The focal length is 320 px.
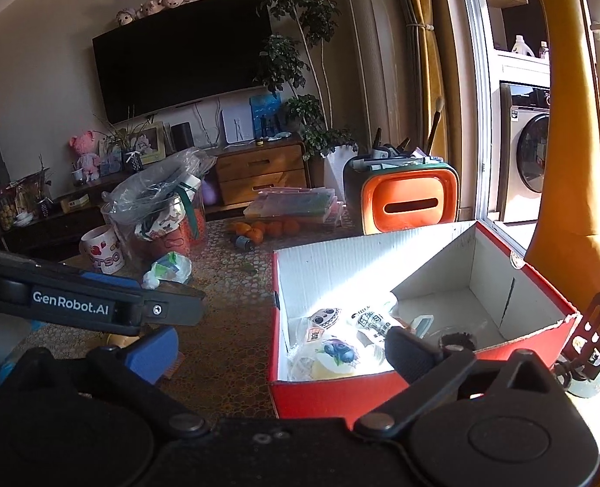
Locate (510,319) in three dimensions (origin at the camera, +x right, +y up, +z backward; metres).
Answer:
(0.251, -0.088, -0.318)

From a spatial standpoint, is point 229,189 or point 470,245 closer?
point 470,245

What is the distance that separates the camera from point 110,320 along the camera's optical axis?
0.407 ft

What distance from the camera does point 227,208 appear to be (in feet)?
6.256

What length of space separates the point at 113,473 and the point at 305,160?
183.4cm

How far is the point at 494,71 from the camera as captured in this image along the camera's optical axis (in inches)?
50.24

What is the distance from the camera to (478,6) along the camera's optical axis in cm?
111.1

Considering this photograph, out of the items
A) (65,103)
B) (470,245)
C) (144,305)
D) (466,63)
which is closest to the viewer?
(144,305)

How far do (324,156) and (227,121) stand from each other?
73.5 cm

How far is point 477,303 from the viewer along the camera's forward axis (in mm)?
399

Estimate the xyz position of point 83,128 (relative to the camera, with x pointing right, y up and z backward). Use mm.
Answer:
(-1563, 859, -1874)

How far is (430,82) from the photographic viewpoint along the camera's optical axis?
1.396 metres

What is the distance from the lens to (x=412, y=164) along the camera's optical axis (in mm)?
521

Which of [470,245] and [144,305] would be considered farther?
[470,245]

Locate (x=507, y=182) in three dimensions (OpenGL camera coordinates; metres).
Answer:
(1.169, 0.349, -1.533)

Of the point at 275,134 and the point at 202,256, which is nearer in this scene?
the point at 202,256

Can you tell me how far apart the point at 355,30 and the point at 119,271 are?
1.693 metres

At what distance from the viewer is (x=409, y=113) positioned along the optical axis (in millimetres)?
1600

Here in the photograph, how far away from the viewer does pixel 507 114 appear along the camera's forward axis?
4.481ft

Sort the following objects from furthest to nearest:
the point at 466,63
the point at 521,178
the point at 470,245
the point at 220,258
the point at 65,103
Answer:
the point at 65,103 > the point at 521,178 > the point at 466,63 > the point at 220,258 > the point at 470,245

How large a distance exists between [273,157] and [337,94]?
55.6cm

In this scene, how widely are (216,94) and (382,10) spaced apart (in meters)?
1.120

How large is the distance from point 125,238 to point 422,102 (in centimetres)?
148.1
